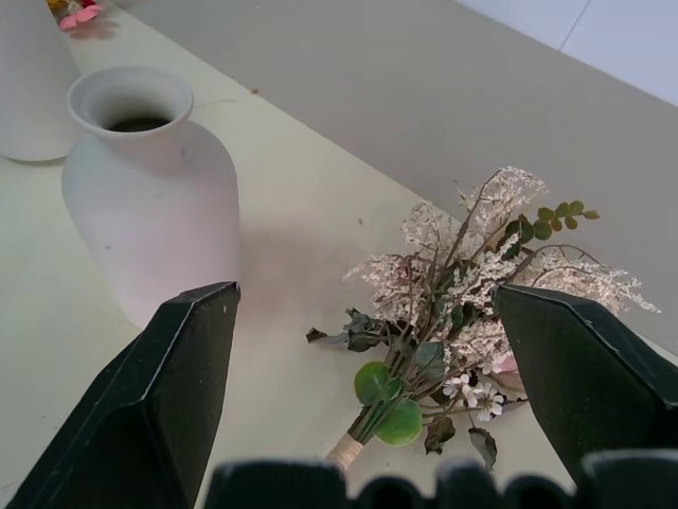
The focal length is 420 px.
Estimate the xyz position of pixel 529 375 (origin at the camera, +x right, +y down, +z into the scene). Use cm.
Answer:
(4.1, 2.6, 8.7)

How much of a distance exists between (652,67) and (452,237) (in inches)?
17.99

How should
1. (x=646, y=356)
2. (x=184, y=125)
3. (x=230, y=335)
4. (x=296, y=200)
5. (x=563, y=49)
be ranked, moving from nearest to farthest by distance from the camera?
(x=646, y=356), (x=230, y=335), (x=184, y=125), (x=296, y=200), (x=563, y=49)

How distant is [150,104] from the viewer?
183 mm

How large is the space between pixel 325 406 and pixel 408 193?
21.7 cm

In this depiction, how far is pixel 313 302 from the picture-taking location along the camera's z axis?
30.3 centimetres

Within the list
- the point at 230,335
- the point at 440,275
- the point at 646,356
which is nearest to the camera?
the point at 646,356

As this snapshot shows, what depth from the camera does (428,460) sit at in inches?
9.95

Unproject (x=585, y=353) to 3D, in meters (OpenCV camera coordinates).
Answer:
(0.043, 0.017, 0.071)

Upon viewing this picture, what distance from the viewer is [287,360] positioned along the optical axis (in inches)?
10.80

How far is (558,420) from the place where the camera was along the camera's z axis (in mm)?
77

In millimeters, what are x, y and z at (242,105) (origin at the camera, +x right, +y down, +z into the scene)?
(-94, -152, 427)

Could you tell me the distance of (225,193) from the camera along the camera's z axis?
0.198 m

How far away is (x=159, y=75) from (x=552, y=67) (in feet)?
1.999

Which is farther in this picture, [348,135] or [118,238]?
[348,135]

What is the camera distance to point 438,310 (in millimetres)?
236

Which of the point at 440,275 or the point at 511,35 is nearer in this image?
the point at 440,275

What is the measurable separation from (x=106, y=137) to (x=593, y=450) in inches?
6.94

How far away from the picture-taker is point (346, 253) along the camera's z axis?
1.104 feet

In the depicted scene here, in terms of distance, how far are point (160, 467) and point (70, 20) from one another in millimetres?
512

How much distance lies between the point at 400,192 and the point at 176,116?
252mm

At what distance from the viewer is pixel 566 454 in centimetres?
7.5

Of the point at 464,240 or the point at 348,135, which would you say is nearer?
the point at 464,240
